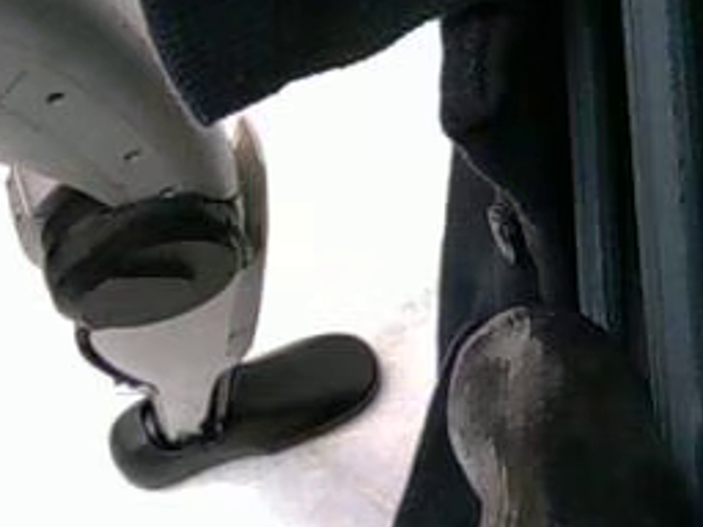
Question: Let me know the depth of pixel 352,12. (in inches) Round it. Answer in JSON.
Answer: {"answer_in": 4}

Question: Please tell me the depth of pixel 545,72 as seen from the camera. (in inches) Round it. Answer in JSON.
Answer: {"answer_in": 4}

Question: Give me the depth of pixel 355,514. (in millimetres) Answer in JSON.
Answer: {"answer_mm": 697}

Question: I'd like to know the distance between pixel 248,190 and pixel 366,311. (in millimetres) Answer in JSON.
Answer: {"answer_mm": 313}

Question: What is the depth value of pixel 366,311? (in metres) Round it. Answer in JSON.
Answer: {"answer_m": 0.75}

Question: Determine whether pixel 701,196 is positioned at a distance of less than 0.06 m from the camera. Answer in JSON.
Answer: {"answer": false}

